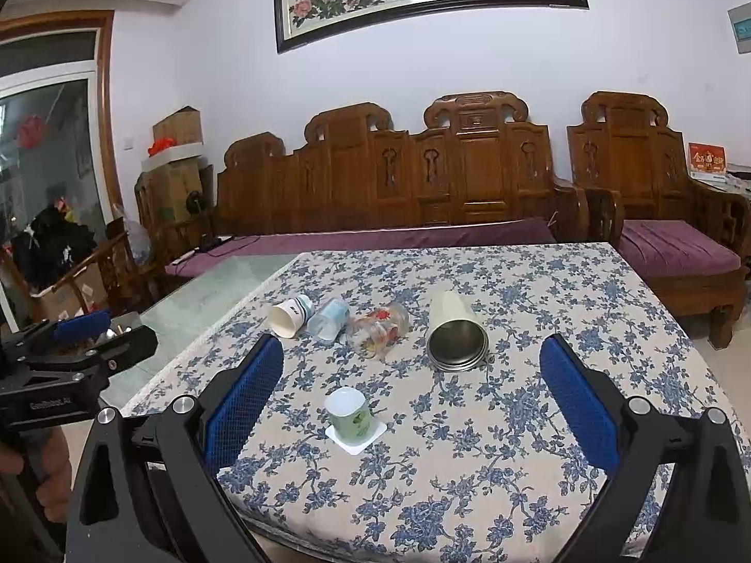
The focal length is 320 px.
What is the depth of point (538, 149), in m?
1.41
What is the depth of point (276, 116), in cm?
175.8
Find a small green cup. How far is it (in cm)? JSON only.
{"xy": [350, 414], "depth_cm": 32.1}
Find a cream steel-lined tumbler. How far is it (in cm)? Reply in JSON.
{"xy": [457, 331], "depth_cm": 47.9}
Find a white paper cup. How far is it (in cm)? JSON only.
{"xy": [290, 315], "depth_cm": 56.6}
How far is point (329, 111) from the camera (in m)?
1.65
